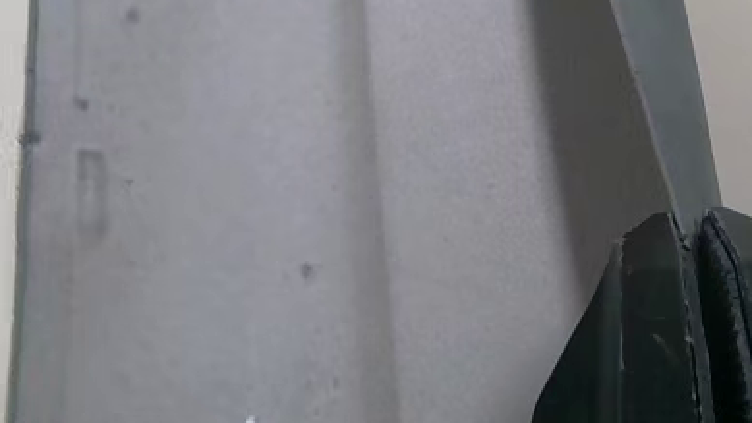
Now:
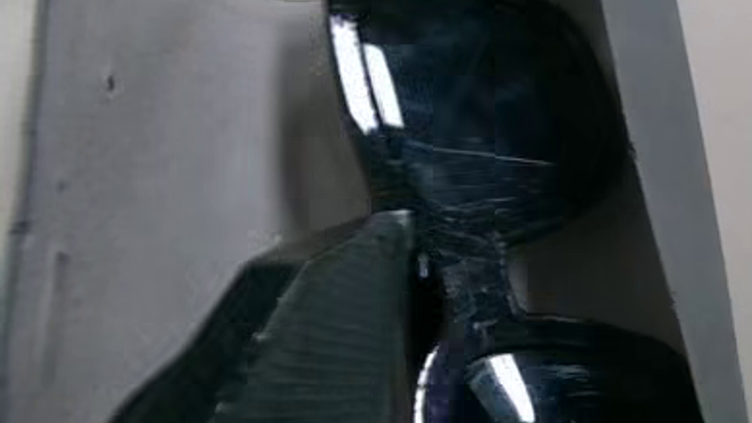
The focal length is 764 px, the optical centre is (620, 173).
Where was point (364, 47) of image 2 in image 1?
moved
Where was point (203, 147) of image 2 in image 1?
out of view
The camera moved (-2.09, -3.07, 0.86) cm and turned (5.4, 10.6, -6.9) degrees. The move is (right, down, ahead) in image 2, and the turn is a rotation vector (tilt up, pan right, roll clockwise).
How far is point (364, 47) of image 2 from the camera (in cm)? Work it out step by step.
In image 1: it moved, so can't triangulate
Estimated depth ~ 12.1 cm
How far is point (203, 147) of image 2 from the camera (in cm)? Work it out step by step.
In image 1: out of view, so can't triangulate
Estimated depth ~ 13.4 cm
